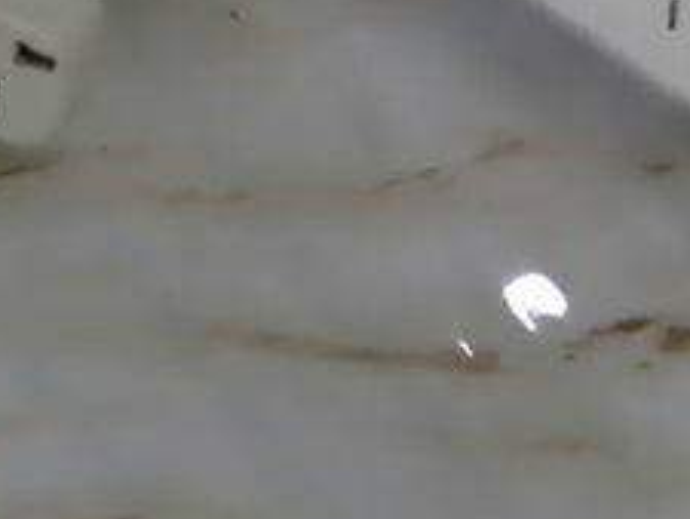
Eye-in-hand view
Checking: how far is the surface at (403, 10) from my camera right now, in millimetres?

383 millimetres, roughly.

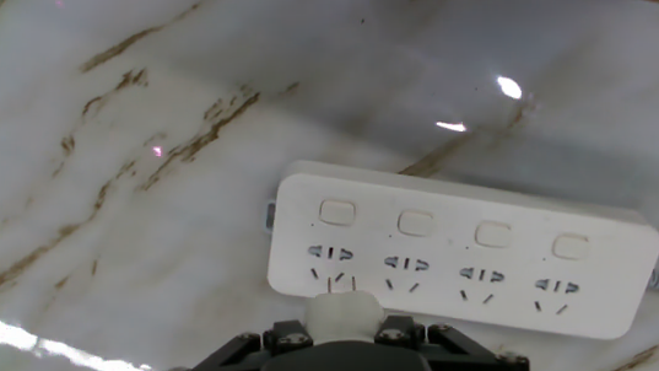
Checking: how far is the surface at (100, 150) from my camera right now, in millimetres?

317 millimetres, roughly.

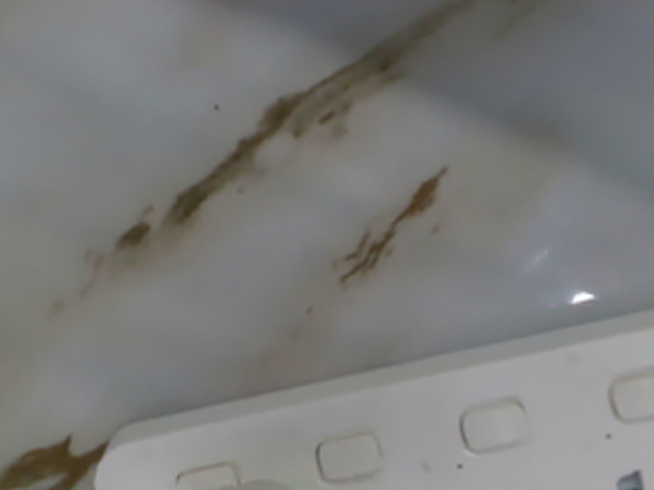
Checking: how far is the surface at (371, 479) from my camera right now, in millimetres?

301 millimetres, roughly.

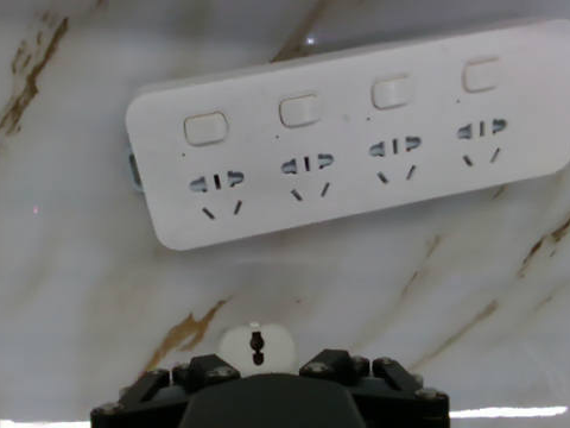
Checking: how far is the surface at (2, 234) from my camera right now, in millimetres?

262 millimetres, roughly.

